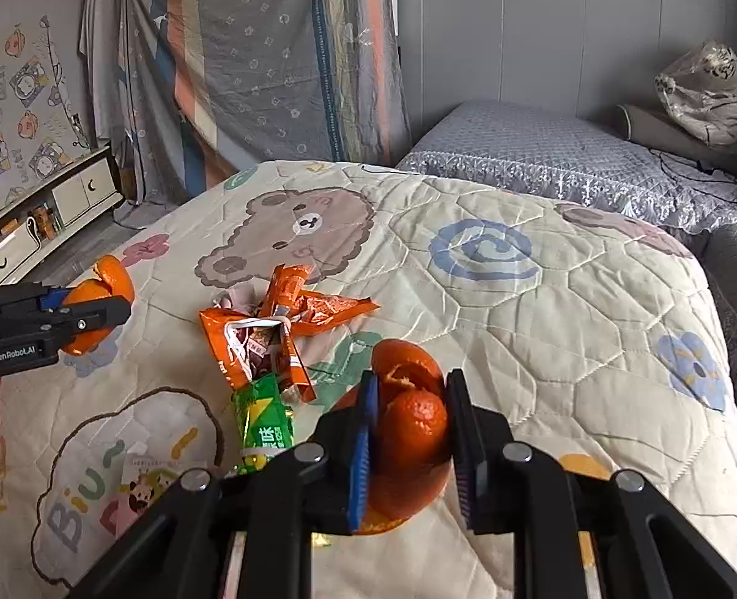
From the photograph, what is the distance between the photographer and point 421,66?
161.7 cm

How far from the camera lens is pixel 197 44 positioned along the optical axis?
4.494 feet

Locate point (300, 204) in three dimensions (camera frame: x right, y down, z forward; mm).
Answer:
(-91, -123, 479)

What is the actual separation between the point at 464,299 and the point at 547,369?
0.098 m

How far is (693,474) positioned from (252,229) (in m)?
0.493

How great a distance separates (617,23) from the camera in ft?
3.607

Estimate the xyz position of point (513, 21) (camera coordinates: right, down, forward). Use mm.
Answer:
(641, -1311, 1312)

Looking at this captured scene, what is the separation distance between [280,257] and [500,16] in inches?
68.09

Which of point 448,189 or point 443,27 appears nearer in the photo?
point 448,189

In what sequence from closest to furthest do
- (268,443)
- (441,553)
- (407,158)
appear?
(441,553) → (268,443) → (407,158)

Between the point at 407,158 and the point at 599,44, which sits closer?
the point at 407,158

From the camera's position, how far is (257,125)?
1550 mm

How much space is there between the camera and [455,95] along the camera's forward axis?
1.655 m

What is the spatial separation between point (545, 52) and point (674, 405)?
181.8 centimetres

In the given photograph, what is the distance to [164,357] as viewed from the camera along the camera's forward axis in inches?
11.37

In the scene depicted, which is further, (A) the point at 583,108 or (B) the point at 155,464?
(A) the point at 583,108

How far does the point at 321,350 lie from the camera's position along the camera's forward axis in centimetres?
28.1

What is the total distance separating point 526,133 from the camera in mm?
1171

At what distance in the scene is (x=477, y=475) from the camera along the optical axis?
7.0 cm

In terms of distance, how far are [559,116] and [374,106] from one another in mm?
883

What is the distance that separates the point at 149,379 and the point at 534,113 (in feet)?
5.781

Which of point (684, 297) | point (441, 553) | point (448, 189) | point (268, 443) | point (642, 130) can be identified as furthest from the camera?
point (642, 130)

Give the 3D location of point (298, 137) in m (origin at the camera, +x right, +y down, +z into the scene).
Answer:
(-0.324, -0.705, 1.527)
